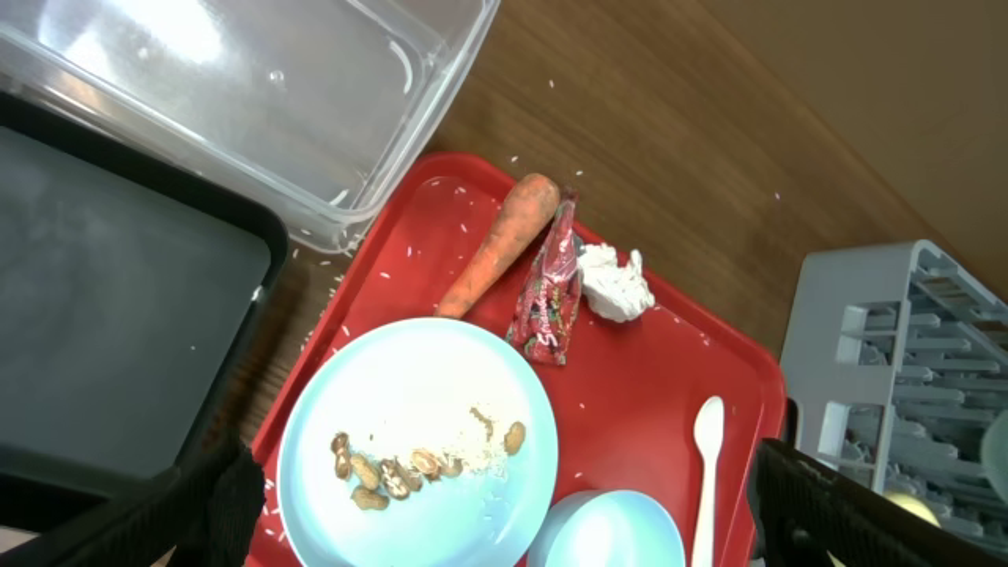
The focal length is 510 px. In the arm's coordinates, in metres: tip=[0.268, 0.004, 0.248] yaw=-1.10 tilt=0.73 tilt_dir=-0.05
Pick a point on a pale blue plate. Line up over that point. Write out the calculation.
Pale blue plate: pixel (466, 522)
Spot straight below the gripper: (341, 395)
Error right in the picture ≈ 0.087 m
Error up in the picture ≈ -0.086 m
Picture right, in the arm's axes = (cos(yaw), sin(yaw)) = (cos(-1.10), sin(-1.10)) = (0.454, -0.891)
Picture up, in the arm's axes = (-sin(yaw), cos(yaw)) = (0.891, 0.454)
Move = error right · picture right + error up · picture up = 0.087 · (0.454, -0.891) + (-0.086) · (0.891, 0.454) = (-0.037, -0.117) m
Goal = tip + move = (0.268, 0.004) + (-0.037, -0.117) = (0.231, -0.113) m
Distance to move = √((-0.037)² + (-0.117)²) = 0.123 m
Already lined up (within 0.02 m)? 0.123 ≥ 0.02, so no
